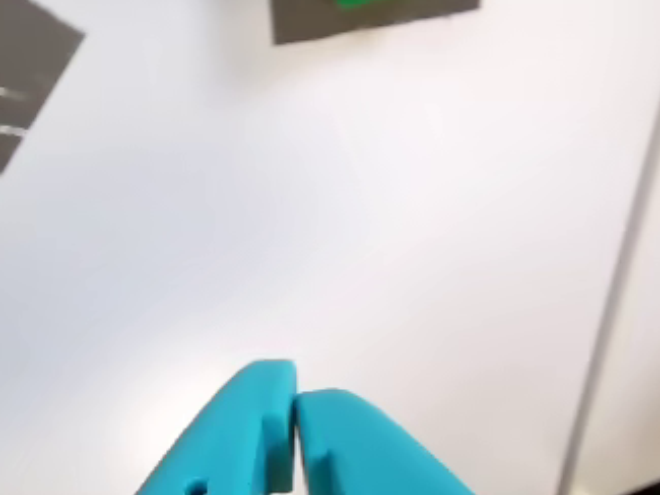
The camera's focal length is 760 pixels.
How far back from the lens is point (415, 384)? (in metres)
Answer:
approx. 0.267 metres
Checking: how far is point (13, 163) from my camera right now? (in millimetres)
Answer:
approx. 157 millimetres
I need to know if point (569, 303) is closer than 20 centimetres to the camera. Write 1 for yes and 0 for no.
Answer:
0
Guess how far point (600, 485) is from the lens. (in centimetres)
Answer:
approx. 37.9 centimetres
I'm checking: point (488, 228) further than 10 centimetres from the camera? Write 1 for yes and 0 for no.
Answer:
1
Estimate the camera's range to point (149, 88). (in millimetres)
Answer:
approx. 158 millimetres
